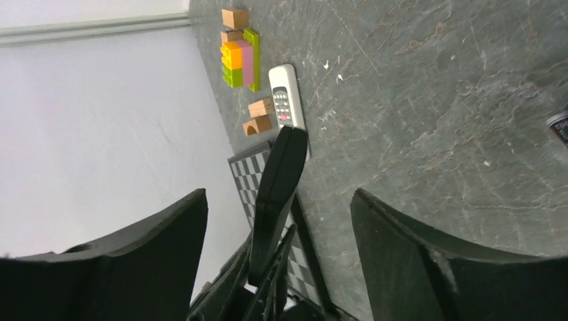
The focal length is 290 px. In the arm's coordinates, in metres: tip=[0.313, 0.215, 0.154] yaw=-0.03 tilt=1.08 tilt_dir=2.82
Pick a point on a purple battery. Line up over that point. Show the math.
Purple battery: at (556, 123)
Where the gripper would land: (457, 127)
Error right in the picture ≈ 0.051 m
Error up in the picture ≈ 0.031 m
Picture right, in the arm's axes = (cos(yaw), sin(yaw)) = (cos(-0.03), sin(-0.03)) = (1.000, -0.030)
Picture up, in the arm's axes = (-sin(yaw), cos(yaw)) = (0.030, 1.000)
Move = error right * picture right + error up * picture up = 0.051 * (1.000, -0.030) + 0.031 * (0.030, 1.000) = (0.052, 0.029) m
New position = tip + move = (0.313, 0.215) + (0.052, 0.029) = (0.365, 0.244) m
Length of the move = sqrt(0.052^2 + 0.029^2) = 0.060 m
Lined up to begin with (within 0.02 m)? 0.060 >= 0.02, so no
